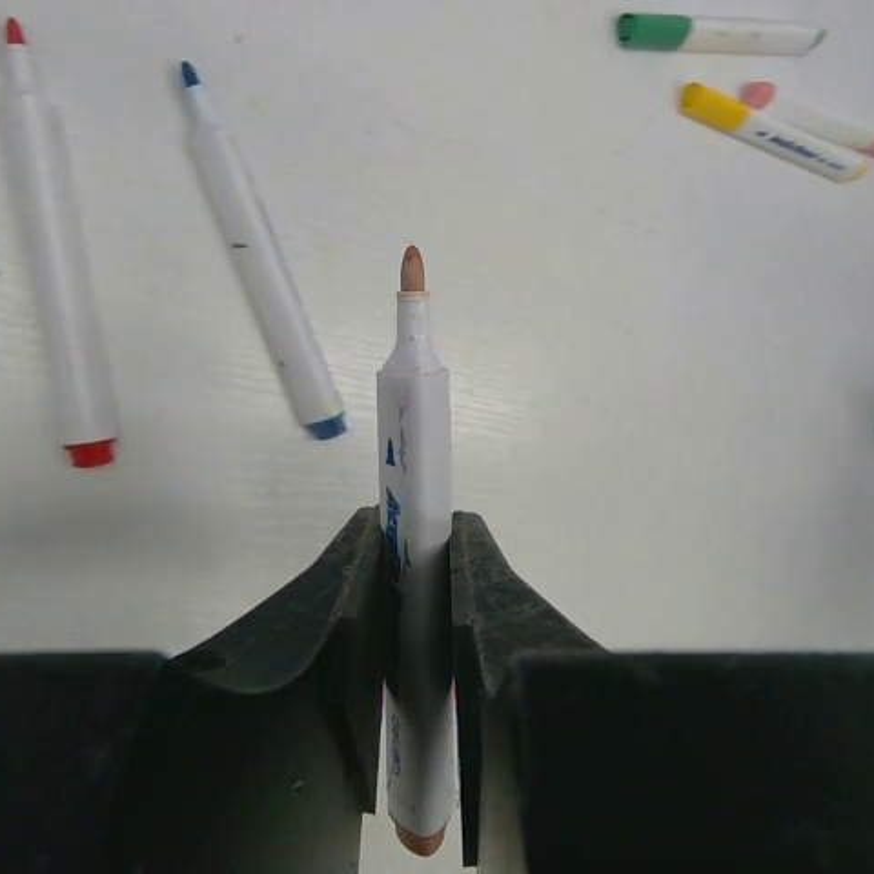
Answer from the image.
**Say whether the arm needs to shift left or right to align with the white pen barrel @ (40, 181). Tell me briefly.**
Left, that's it.

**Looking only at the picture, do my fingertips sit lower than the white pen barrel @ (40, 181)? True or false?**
True.

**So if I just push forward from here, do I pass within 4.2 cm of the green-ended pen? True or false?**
false

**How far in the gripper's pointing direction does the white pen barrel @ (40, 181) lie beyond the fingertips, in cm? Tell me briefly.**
8.7 cm or so.

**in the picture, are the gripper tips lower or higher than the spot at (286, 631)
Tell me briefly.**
In the picture, the gripper tips appear higher than the spot at (286, 631).

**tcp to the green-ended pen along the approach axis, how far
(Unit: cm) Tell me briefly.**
About 22.0 cm, forward only.

